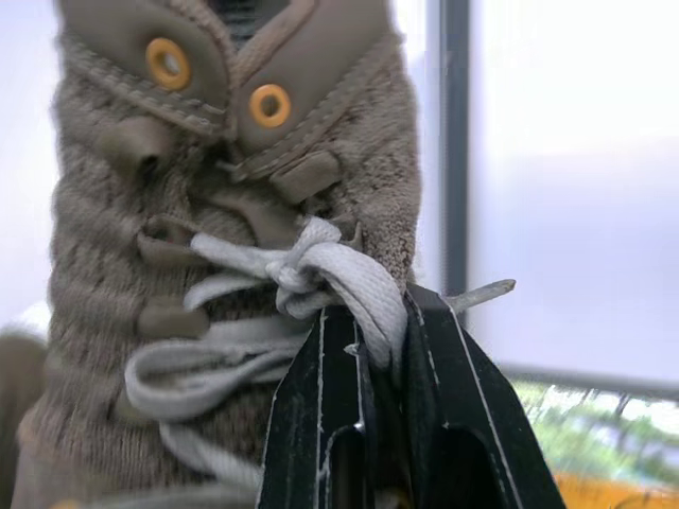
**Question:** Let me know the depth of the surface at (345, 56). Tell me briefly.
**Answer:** Somewhere near 9.0 centimetres.

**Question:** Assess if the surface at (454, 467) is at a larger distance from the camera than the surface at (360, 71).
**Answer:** No

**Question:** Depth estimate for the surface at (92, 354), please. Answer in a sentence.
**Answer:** That's 9.3 centimetres.

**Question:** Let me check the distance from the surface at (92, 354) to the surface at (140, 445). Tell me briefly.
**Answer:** approx 2.3 centimetres

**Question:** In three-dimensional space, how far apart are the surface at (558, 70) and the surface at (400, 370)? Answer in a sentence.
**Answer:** It comes to 67.7 centimetres.

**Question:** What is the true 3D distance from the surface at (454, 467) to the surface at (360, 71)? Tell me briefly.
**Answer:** Estimated: 8.0 centimetres.

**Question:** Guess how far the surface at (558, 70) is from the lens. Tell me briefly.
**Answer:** Maybe 60.1 centimetres.

